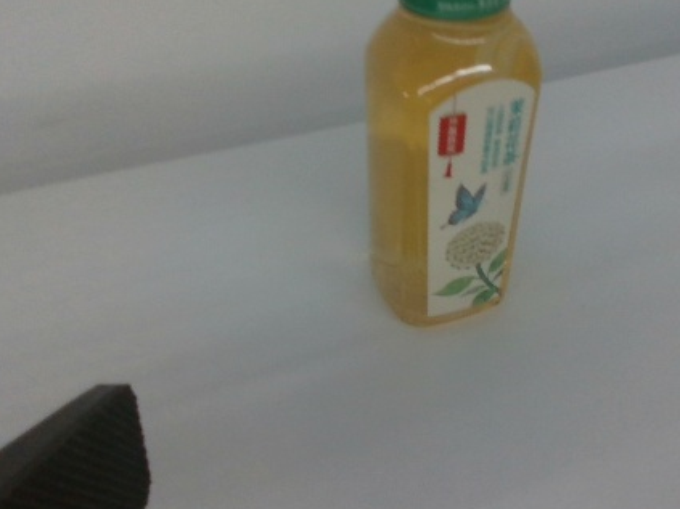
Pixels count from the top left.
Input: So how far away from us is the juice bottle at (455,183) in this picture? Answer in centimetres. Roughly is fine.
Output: 28 cm
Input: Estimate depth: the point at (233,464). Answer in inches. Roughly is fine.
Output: 12 in
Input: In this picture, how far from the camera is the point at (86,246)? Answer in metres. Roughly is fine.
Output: 0.41 m
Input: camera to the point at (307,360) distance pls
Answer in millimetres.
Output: 335 mm
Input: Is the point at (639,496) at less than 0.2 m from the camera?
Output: no
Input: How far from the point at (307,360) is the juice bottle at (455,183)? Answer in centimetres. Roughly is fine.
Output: 11 cm
